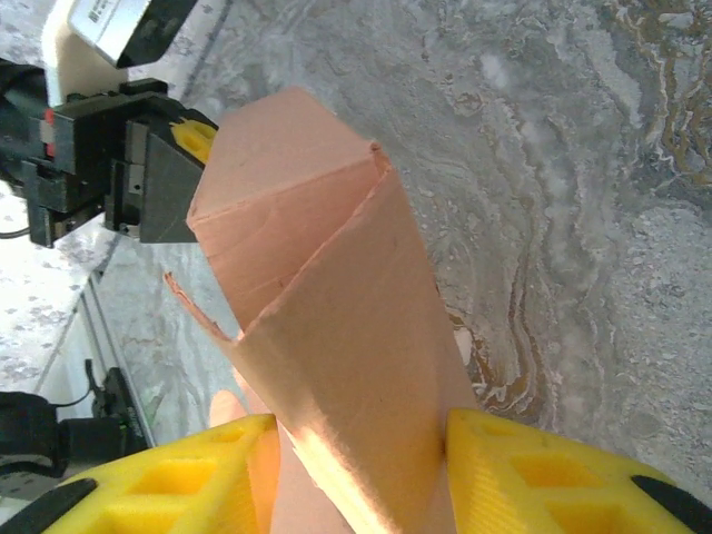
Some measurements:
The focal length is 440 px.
So how far away from us is the point at [487, 283] in this picture? -> 10.0 inches
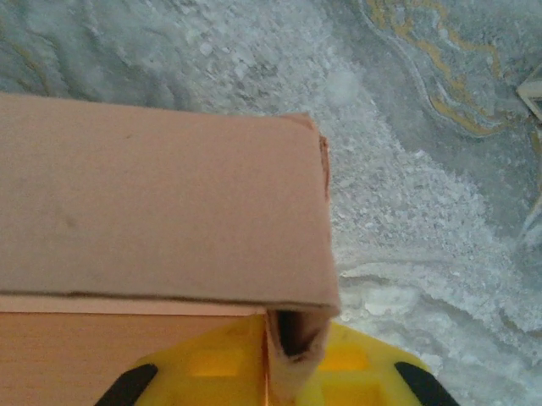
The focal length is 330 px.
So how far away from us is the point at [259, 25] in this picture? -> 4.2 inches
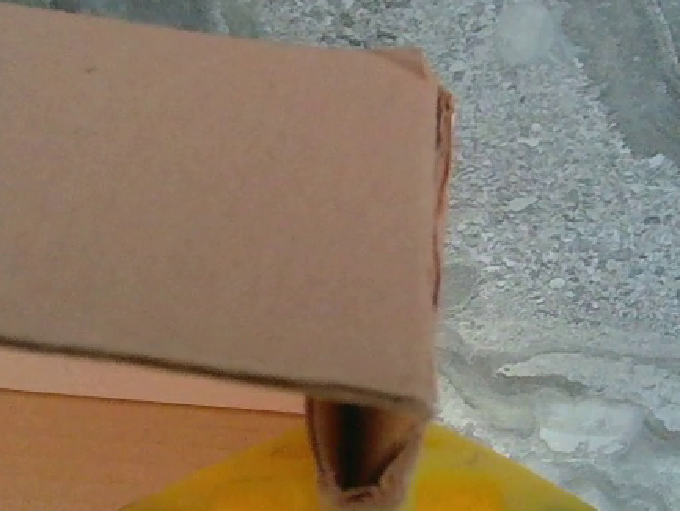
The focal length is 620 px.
So how far away from us is the point at [539, 510] in this picture? -> 2.6 inches
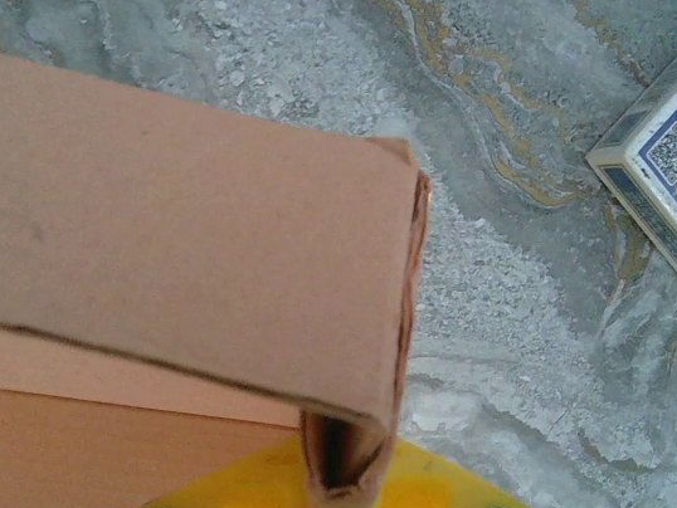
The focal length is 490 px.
So how far away from us is the point at [535, 347] in this picture? -> 6.7 inches
